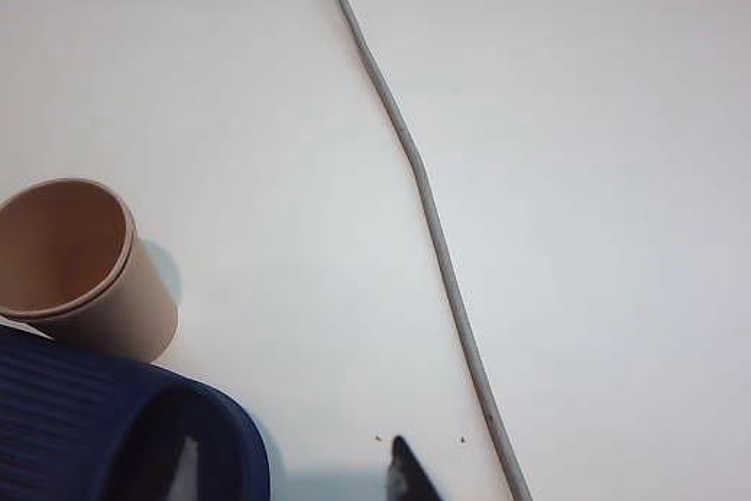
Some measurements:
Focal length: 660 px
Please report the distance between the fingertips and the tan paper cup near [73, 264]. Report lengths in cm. approx. 29.9 centimeters
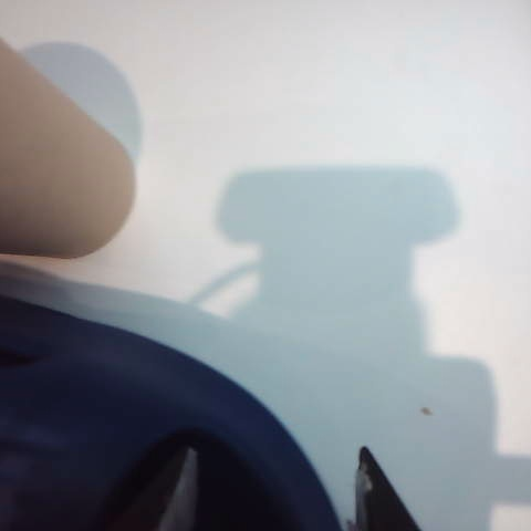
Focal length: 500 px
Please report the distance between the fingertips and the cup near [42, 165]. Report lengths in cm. approx. 9.3 centimeters
